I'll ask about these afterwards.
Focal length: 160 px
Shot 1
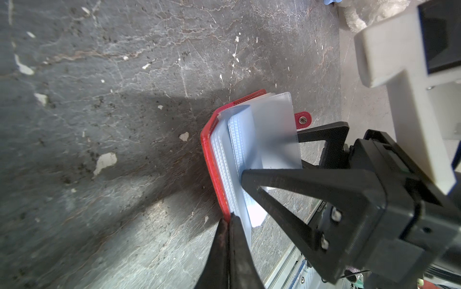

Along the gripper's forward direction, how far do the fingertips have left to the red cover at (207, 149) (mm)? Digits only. 13
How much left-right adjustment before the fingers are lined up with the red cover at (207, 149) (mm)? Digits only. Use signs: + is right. -11
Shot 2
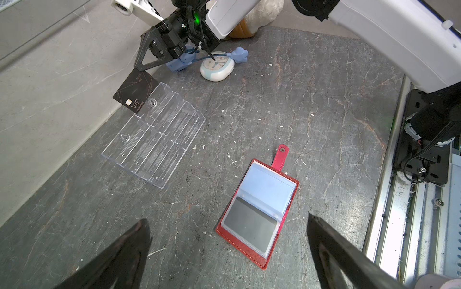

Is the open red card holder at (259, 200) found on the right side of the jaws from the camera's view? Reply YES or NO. YES
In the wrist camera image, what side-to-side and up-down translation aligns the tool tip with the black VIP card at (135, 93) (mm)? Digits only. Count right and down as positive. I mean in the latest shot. -201, -8
